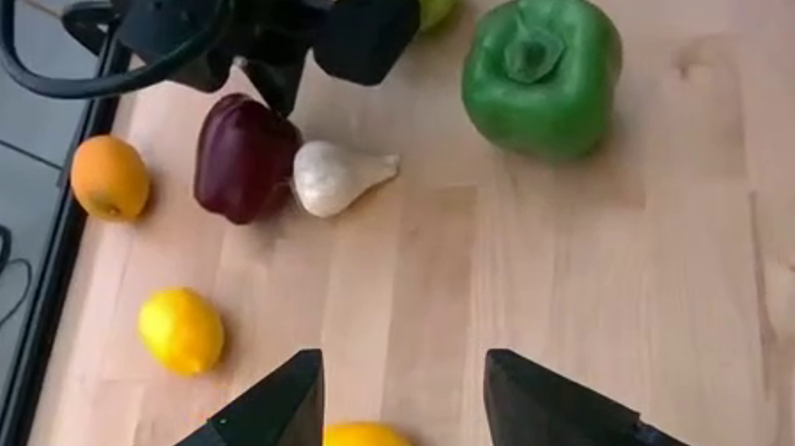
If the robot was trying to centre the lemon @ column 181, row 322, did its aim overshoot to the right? yes
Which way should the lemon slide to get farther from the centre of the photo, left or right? left
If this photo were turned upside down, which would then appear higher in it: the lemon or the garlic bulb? the lemon
